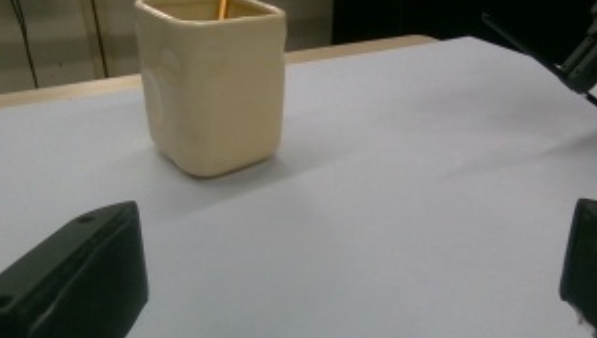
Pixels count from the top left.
(1) The point at 306,320 to the point at 99,197, how far (millimeters)? Digits only.
Solution: 167
(2) I'd like to know which is nearer the camera: the point at 567,27 or the point at 193,115.
Solution: point at 193,115
(3) Let me know the depth of the point at 421,31. (in millimeters) Digits only.
Solution: 1495
(4) Quick check: how far is the point at 99,19 from the point at 567,27 (millimeters)? Digits only.
Solution: 1297
